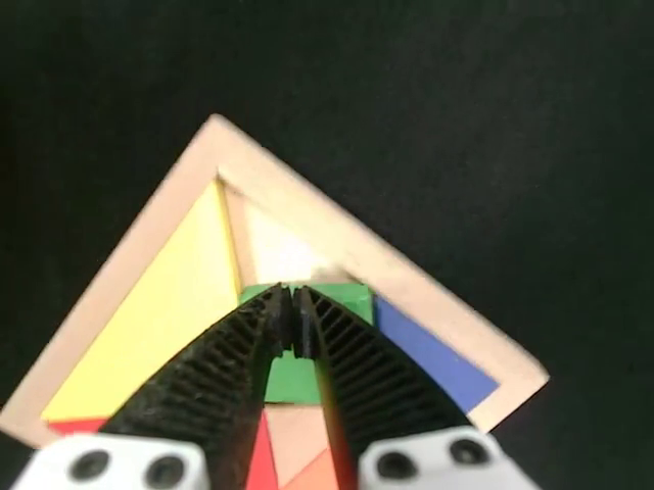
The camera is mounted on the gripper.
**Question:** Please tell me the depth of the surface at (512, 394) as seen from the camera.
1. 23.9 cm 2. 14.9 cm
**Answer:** 2. 14.9 cm

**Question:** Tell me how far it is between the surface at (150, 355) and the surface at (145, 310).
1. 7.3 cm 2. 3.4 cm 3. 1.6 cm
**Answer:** 3. 1.6 cm

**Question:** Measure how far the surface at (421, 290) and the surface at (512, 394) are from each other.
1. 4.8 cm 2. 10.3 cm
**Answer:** 1. 4.8 cm

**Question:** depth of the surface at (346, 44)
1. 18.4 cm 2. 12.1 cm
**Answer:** 2. 12.1 cm

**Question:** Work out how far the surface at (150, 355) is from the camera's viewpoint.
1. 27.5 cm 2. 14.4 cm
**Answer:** 2. 14.4 cm

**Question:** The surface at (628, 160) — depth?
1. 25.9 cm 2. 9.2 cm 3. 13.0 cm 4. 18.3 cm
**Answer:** 3. 13.0 cm

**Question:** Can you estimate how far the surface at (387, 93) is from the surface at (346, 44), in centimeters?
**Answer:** 1.6 cm

